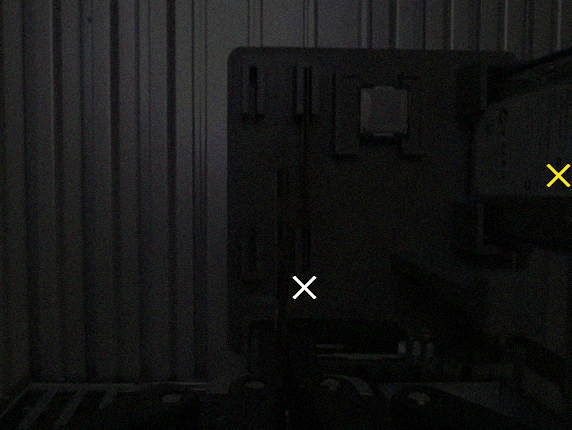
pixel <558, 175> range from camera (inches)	10.9
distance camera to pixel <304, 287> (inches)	14.2
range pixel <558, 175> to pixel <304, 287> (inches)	6.6
